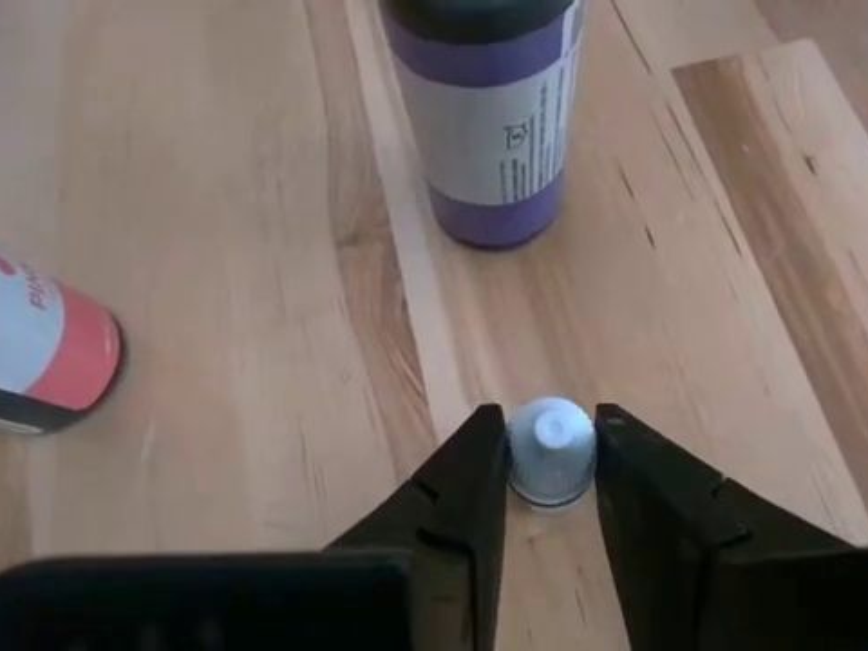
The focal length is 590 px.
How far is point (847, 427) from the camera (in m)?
0.133
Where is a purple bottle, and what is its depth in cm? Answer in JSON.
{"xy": [485, 109], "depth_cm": 10.2}
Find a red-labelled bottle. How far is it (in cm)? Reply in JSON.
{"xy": [2, 353], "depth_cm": 11.0}
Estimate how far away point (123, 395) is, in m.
0.142
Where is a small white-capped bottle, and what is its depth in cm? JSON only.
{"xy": [550, 447], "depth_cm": 9.0}
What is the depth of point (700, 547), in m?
0.060
